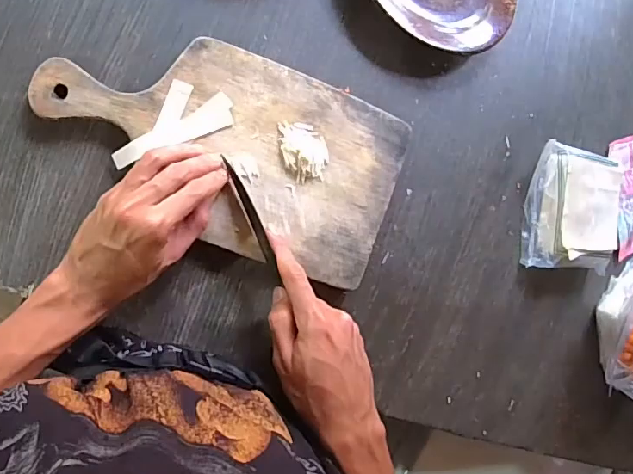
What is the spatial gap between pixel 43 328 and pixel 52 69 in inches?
8.06

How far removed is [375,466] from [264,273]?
0.190 metres

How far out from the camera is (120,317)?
416mm

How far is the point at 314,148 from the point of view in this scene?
442mm

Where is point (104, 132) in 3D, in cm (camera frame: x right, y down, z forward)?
(-16.8, -8.6, 39.6)

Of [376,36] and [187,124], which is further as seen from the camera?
[376,36]

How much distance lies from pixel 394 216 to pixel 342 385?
17.3 centimetres

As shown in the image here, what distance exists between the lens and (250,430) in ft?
1.073

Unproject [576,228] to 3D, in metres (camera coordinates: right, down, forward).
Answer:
(0.301, -0.010, 0.549)

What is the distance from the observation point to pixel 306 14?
1.463ft

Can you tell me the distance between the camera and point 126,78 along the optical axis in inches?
15.63

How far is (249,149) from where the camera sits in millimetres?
429

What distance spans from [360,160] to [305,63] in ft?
0.317

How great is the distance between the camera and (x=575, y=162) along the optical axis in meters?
0.542

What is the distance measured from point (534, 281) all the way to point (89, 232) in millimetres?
483

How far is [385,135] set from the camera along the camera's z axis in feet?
1.538

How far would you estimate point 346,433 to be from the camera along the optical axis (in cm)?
39.5

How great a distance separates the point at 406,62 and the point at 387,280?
0.206 m

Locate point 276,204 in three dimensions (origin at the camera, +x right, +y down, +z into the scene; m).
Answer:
(-0.034, -0.026, 0.440)
